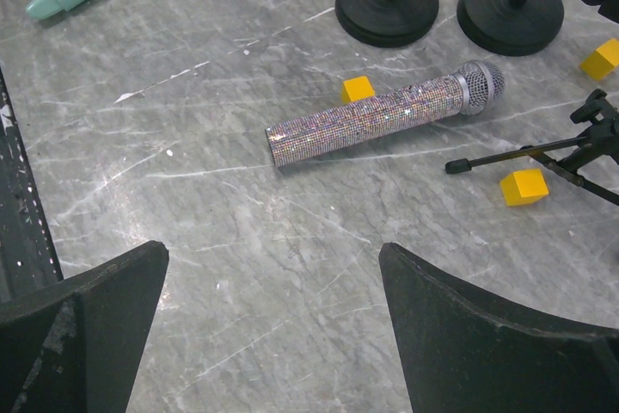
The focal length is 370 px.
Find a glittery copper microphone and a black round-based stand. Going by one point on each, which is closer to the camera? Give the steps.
Glittery copper microphone: pixel (463, 92), depth ≈ 34.2 cm
Black round-based stand: pixel (511, 26), depth ≈ 39.5 cm
Compare the depths: 34.2 < 39.5
Closer: glittery copper microphone
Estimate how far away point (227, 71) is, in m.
0.406
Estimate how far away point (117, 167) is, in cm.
37.4
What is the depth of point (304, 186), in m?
0.361
